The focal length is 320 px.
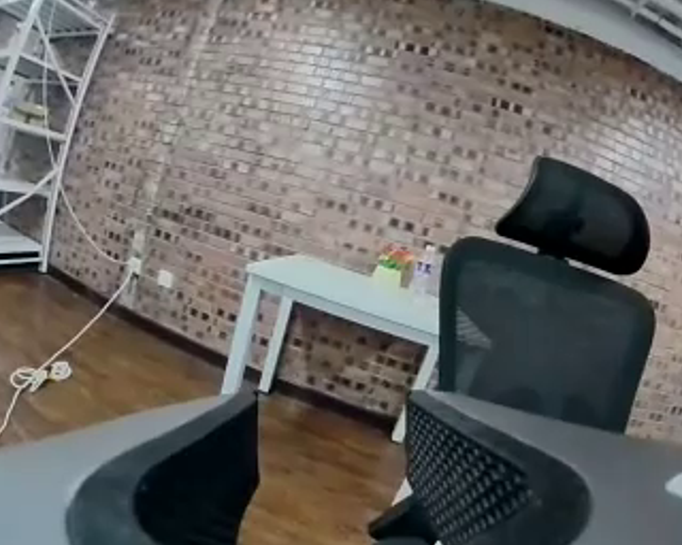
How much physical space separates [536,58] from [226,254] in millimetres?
1908

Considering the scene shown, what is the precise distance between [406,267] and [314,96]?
95.7 centimetres

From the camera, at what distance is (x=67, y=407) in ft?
3.127

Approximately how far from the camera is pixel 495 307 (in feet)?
1.677

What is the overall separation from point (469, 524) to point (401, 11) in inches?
76.11

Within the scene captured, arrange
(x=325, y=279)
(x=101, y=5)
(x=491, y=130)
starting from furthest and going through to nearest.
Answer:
(x=101, y=5), (x=491, y=130), (x=325, y=279)

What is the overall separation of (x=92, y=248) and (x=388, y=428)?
206.6cm

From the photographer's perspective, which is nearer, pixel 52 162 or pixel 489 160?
pixel 489 160

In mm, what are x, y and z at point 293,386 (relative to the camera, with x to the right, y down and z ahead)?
(-244, 595, 1631)

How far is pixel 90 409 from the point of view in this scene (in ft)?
3.313

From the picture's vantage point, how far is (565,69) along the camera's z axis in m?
1.273

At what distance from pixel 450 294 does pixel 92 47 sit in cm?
275.6

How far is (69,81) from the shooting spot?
1.567 m

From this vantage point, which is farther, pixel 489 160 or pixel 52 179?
pixel 52 179

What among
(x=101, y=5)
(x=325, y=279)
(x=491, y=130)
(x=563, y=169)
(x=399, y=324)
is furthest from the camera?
(x=101, y=5)

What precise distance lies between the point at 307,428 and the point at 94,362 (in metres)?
1.044

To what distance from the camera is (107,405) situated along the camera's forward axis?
1.074 meters

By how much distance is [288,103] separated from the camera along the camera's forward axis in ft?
4.877

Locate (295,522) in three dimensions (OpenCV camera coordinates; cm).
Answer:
(-14.0, 81.9, 91.5)

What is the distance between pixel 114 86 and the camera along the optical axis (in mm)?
1615

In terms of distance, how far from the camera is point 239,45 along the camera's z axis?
1.482 metres

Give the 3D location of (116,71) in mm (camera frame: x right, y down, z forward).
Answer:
(-1488, -1303, 1602)

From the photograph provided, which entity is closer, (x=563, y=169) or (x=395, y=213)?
(x=563, y=169)
